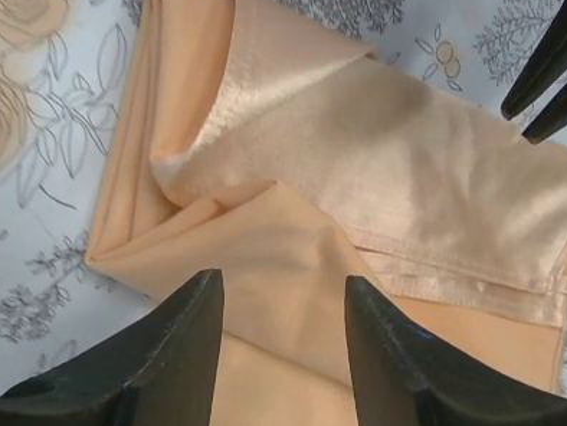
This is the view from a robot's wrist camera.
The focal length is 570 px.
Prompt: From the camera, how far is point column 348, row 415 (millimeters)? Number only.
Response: 237

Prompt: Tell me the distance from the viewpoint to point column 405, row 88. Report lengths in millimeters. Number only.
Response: 223

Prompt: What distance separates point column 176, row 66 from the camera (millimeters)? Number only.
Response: 173

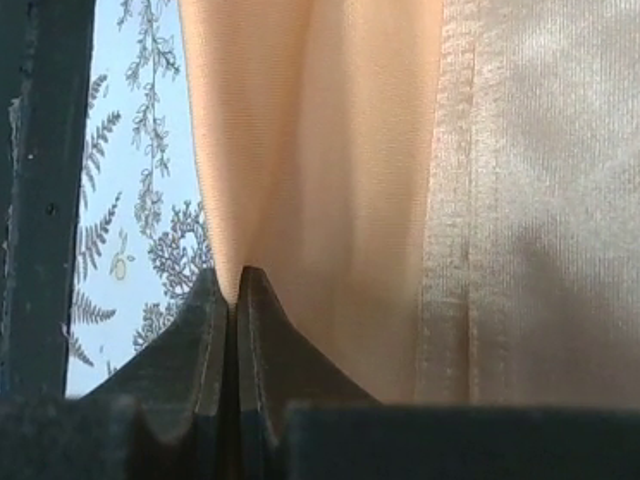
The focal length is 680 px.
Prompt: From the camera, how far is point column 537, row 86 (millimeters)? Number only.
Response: 124

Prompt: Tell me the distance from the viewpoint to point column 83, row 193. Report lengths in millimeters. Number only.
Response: 261

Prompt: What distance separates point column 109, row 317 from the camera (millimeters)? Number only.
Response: 245

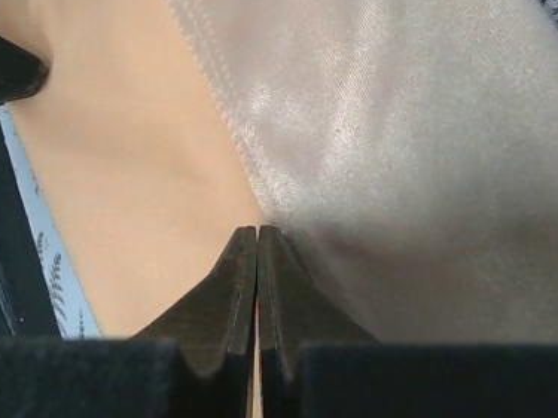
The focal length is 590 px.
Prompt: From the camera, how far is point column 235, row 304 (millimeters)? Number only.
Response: 94

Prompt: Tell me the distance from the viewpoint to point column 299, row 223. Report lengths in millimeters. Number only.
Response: 140

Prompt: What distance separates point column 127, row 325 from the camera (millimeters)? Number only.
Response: 202

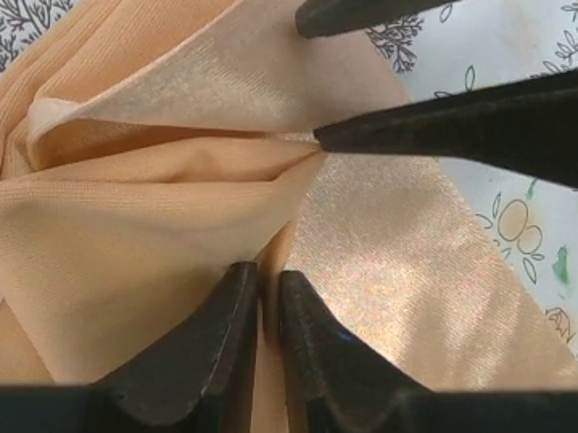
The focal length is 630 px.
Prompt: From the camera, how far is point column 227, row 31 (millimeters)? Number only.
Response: 113

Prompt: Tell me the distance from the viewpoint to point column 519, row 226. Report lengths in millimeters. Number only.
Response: 193

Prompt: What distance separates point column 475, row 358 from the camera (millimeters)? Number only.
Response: 184

